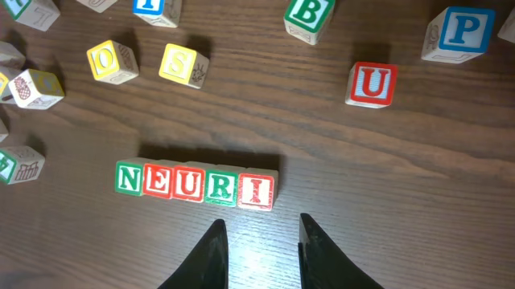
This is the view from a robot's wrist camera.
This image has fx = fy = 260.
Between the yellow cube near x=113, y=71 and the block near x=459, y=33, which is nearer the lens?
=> the block
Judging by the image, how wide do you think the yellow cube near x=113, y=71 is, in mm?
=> 41mm
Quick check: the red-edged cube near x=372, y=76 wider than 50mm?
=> no
